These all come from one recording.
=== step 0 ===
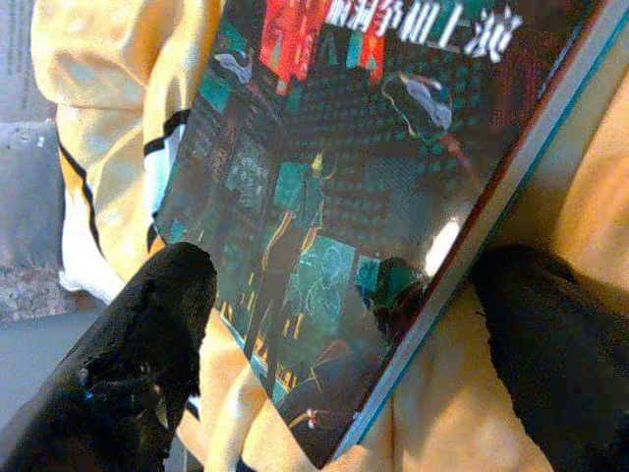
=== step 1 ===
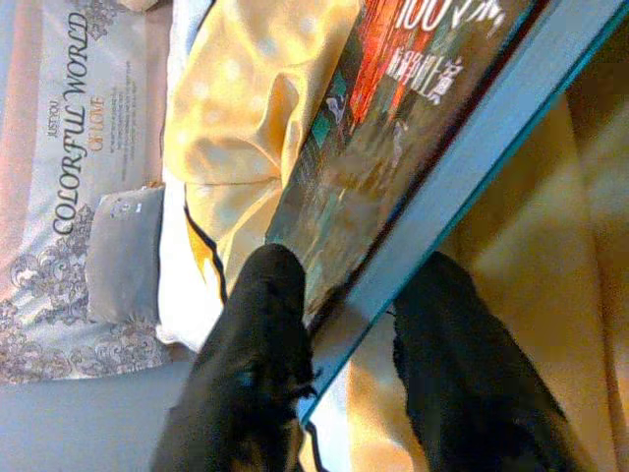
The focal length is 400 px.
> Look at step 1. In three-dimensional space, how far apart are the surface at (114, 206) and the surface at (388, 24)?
45.1 inches
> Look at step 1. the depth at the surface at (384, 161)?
3.7 inches
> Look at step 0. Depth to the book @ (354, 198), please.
3.9 inches
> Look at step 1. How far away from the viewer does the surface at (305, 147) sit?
8.1 inches
